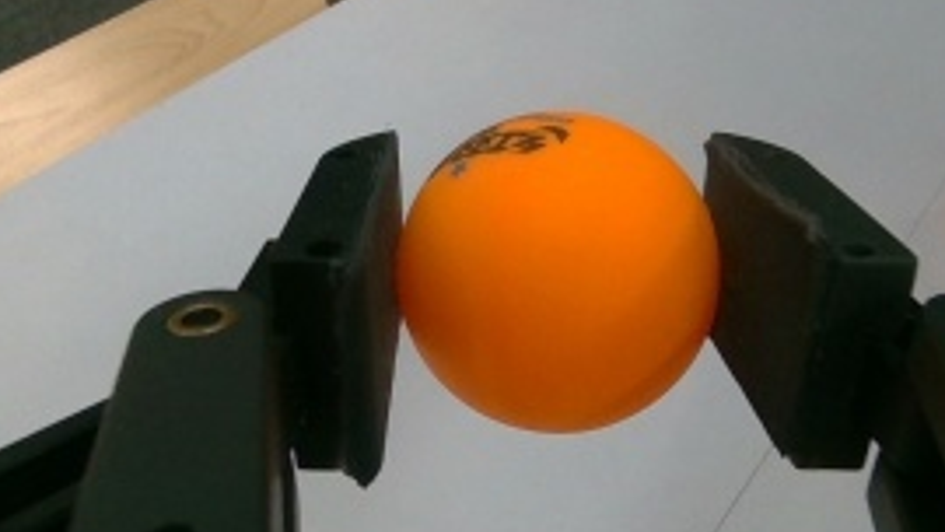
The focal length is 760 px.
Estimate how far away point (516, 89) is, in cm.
37.5
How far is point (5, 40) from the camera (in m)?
1.360
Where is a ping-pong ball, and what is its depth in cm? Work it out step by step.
Location: (558, 253)
Edges: (418, 341), (700, 200)
Size in pixels = sqrt((700 - 418)^2 + (341 - 200)^2) = 315 px
Physical size: about 4.3 cm
Distance from the camera = focal length * physical size / size in pixels = 760 * 4.3 / 315 = 10.4 cm
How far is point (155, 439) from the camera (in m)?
0.061
